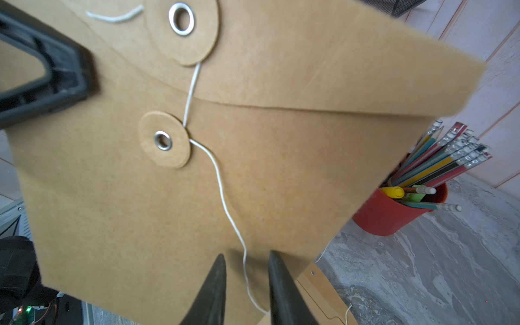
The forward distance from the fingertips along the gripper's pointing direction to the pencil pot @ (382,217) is 16.2 cm.
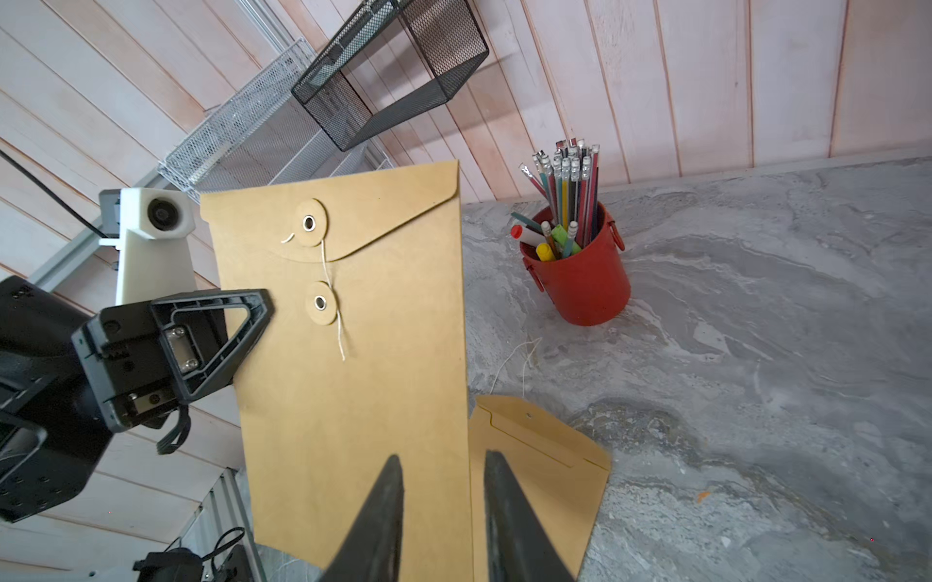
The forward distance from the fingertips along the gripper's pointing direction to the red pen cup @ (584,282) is 26.0 cm.
